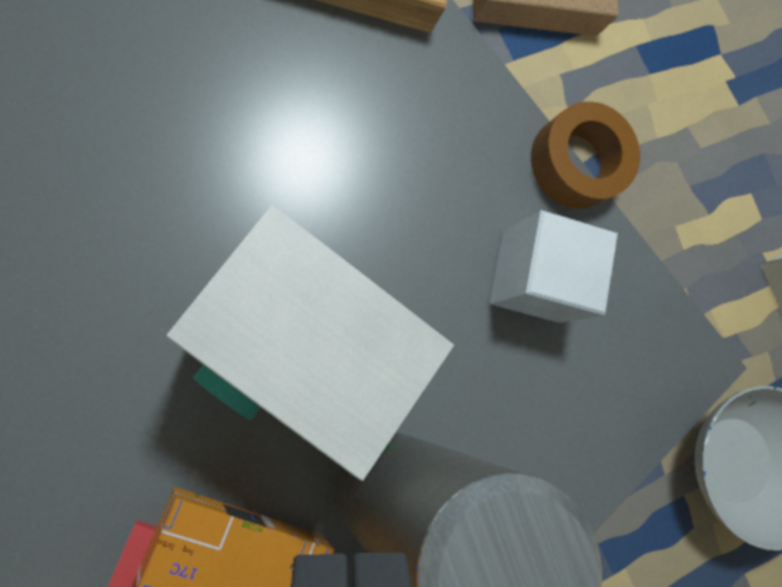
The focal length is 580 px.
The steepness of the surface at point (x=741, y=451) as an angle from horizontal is 0°.
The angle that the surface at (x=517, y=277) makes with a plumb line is 0°.
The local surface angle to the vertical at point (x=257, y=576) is 81°.
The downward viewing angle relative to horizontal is 72°.
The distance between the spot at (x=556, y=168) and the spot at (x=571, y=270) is 6cm.
